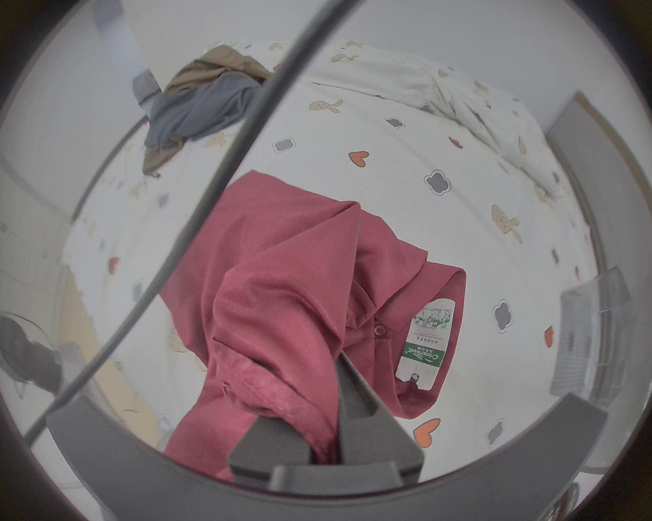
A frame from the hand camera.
3D distance between the surface at (466, 386) and the surface at (478, 344) (inches):
2.2
camera-to-surface at (442, 397) distance (inches):
6.1
the surface at (483, 203) camera distance (inches):
9.5
viewer distance to the surface at (478, 344) (inches):
6.8
more distant of the surface at (207, 172) / the surface at (466, 386):
surface at (207, 172)
range to the surface at (395, 319) (inches):
6.5
